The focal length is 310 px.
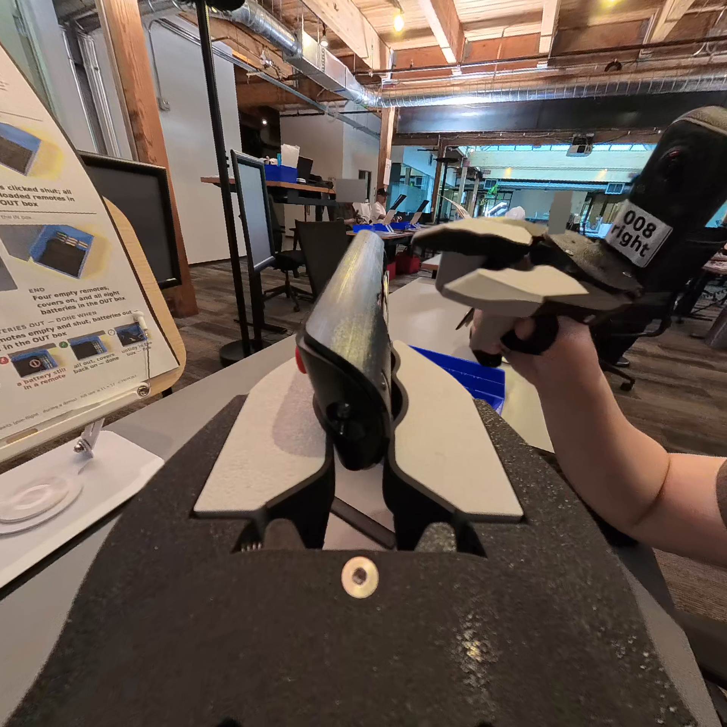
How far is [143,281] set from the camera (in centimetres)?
36.8

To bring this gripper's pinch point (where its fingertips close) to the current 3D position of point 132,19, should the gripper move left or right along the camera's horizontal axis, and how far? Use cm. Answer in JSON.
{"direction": "left", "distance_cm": 153.3}

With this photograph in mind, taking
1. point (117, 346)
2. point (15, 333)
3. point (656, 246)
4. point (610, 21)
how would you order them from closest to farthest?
1. point (656, 246)
2. point (15, 333)
3. point (117, 346)
4. point (610, 21)

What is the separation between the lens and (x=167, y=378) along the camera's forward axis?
380 millimetres

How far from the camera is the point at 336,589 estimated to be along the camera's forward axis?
0.048 m

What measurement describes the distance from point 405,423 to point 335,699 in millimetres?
55

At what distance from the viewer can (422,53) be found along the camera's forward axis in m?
4.920

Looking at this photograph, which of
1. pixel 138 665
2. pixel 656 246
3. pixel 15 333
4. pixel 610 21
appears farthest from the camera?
pixel 610 21

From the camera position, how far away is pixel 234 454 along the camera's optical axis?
0.243 ft

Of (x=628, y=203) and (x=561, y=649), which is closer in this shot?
(x=561, y=649)

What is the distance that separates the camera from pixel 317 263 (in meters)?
1.406

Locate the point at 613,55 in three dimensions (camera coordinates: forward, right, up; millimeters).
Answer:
(4000, 3280, 4035)

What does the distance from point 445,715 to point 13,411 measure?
1.277ft

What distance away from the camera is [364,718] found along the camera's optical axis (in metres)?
0.037

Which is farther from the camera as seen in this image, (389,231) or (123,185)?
(389,231)

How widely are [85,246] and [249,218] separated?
2.059 ft

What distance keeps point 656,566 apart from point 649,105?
650.4cm

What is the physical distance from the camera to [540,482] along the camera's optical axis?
0.070 metres

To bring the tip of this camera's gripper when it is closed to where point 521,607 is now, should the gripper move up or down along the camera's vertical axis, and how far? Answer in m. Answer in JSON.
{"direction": "down", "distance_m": 0.045}

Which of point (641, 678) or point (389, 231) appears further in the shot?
point (389, 231)

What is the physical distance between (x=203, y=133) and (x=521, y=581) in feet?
20.102

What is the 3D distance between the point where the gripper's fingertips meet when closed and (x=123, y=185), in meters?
0.901

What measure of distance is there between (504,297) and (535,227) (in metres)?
0.106

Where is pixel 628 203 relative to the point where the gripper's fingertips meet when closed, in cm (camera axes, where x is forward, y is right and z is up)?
(6.1, 17.9, 9.9)

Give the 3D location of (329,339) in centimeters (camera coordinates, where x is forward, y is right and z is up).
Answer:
(7.1, -0.8, 0.6)

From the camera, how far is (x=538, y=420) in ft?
1.931

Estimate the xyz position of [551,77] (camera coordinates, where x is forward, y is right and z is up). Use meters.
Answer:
(4.251, 2.625, 3.992)
